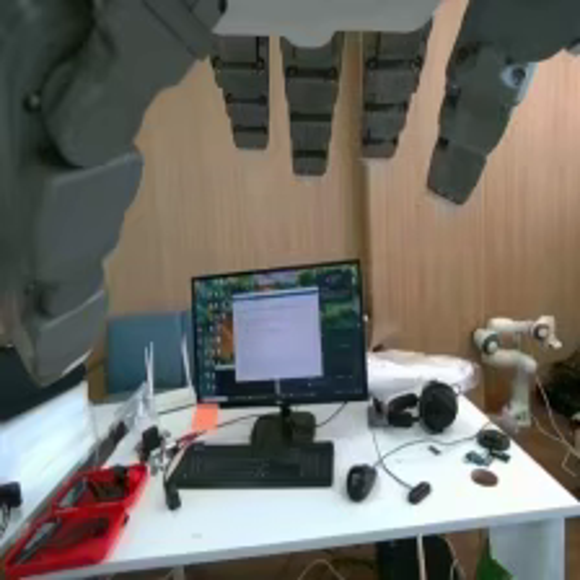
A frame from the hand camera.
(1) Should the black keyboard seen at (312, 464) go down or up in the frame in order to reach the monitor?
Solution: Up
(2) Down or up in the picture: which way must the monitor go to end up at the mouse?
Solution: Down
